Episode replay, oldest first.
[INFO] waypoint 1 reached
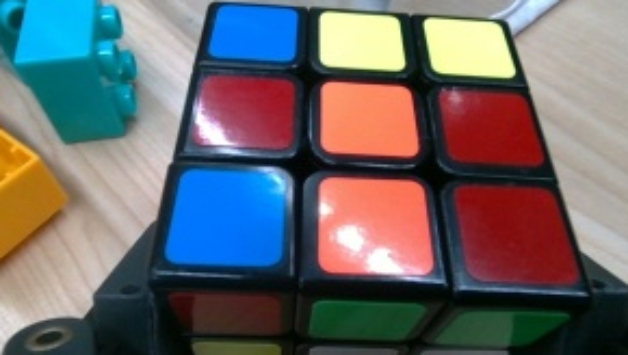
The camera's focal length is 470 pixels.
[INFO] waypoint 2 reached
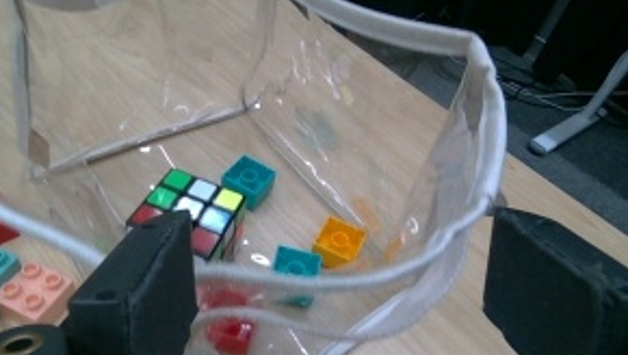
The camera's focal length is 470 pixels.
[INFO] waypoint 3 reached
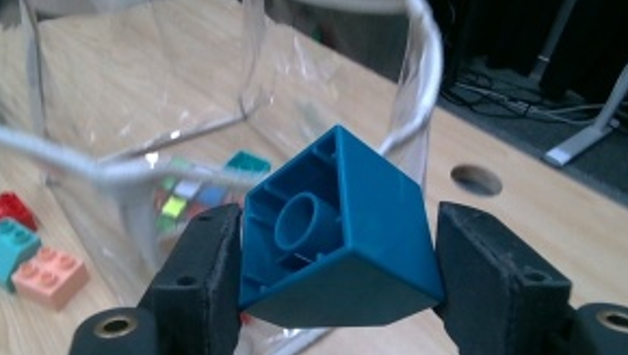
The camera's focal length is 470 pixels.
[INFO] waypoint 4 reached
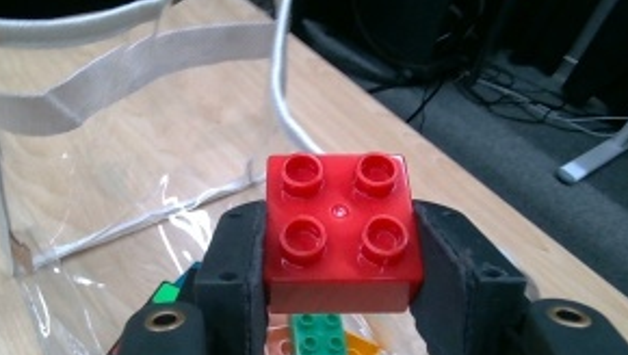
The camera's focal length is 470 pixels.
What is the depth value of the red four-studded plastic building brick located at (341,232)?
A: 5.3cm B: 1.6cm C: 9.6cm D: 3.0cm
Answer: C
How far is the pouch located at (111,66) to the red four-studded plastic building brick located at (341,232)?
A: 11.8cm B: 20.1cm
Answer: B
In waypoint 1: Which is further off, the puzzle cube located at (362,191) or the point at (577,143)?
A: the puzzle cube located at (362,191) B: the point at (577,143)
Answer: B
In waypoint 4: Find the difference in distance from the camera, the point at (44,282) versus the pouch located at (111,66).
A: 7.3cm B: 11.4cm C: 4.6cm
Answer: A
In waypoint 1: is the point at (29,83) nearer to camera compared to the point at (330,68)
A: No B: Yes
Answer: A
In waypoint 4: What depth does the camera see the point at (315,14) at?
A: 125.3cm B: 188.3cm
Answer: B
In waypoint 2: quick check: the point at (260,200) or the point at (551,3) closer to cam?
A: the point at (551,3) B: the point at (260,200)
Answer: B
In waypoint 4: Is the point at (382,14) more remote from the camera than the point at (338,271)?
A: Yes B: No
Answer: A
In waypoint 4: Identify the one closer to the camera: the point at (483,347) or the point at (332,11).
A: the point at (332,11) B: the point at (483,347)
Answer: B
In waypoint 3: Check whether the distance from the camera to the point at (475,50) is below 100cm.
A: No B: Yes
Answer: A
